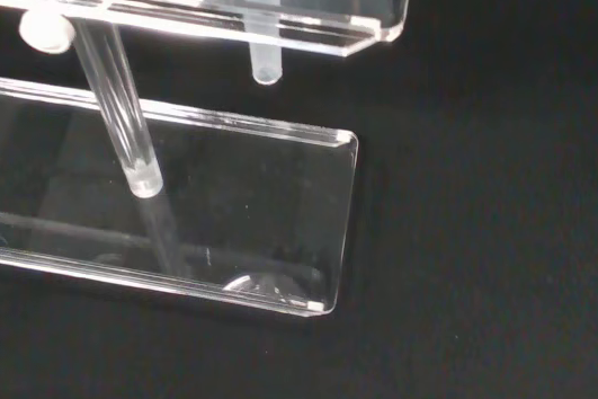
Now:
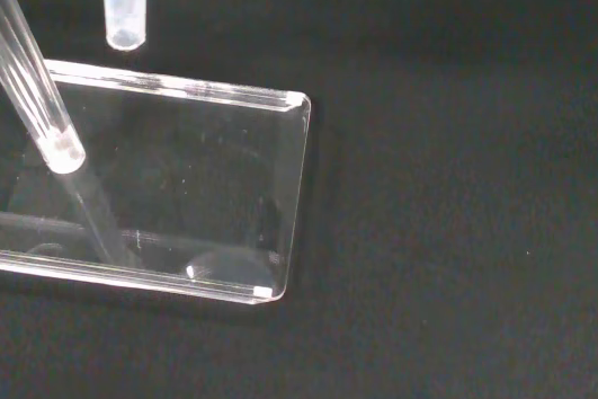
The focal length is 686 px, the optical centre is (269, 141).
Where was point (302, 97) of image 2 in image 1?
[350, 135]
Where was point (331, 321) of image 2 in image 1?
[374, 334]
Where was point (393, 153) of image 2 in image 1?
[430, 186]
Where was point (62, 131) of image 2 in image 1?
[147, 163]
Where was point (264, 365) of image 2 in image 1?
[315, 369]
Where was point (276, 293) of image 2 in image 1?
[327, 308]
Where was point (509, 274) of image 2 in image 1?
[531, 297]
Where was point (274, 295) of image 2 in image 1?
[325, 310]
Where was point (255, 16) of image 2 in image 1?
[307, 59]
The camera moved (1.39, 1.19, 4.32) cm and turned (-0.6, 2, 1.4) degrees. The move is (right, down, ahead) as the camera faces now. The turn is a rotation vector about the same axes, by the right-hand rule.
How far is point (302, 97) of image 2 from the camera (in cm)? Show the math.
Match in image 1: (350, 135)
Lens distortion: small
Without the rotation = (350, 135) rotated by (0.6, -2, -1.4) degrees = (326, 126)
Parallax in y = 126 - 97 = 29 px
Pixels from centre = 126 - 141 = -15 px
Depth = (focal length · move down - pixels from centre · move ahead) / parallax = (686 · 1.19 - (-15) · 4.32) / 29 = (816.34 - (-64.8)) / 29 = 881.14 / 29 = 30.4 cm
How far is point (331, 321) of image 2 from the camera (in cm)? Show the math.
Match in image 1: (374, 334)
Lens distortion: small
Without the rotation = (374, 334) rotated by (0.6, -2, -1.4) degrees = (354, 323)
Parallax in x = 354 - 331 = 23 px
Pixels from centre = 354 - 269 = 85 px
Depth = (focal length · move right - pixels from centre · move ahead) / parallax = (686 · 1.39 - 85 · 4.32) / 23 = (953.54 - 367.2) / 23 = 586.34 / 23 = 25.5 cm
